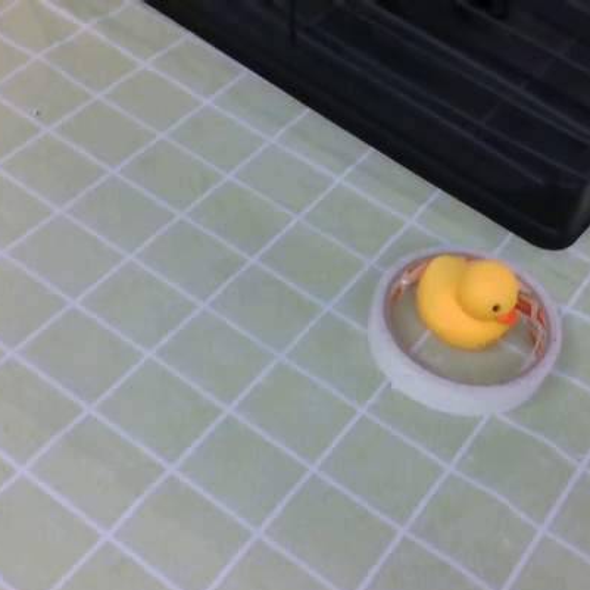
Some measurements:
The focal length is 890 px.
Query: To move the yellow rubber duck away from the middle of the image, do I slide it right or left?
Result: right
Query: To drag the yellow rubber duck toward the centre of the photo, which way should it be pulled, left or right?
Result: left
